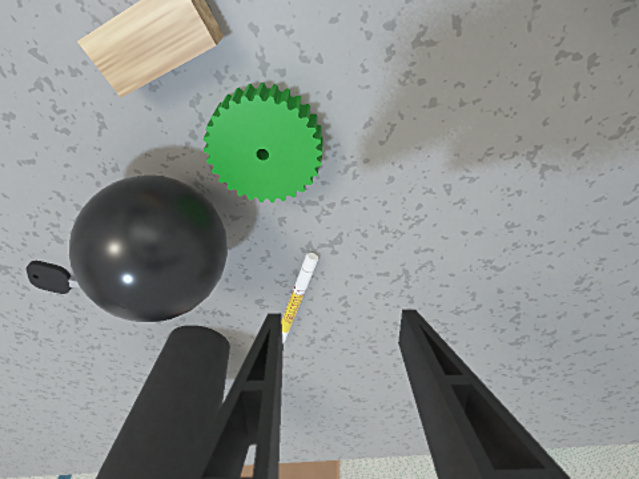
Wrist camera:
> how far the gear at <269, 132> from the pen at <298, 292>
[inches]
approx 4.2in
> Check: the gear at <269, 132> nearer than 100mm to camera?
No
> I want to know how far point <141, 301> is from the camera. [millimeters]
It's roughly 145mm from the lens.
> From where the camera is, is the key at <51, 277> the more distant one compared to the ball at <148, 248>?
Yes
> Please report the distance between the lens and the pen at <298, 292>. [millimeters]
Maybe 228mm.
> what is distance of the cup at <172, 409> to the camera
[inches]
8.6in or so.
